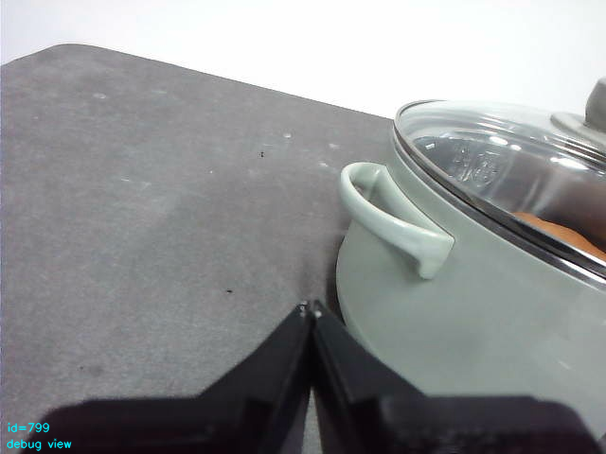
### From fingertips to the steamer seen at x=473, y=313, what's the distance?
9.6cm

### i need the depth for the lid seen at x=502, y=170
32.6cm

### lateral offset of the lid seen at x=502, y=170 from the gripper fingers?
Right: 14.5cm

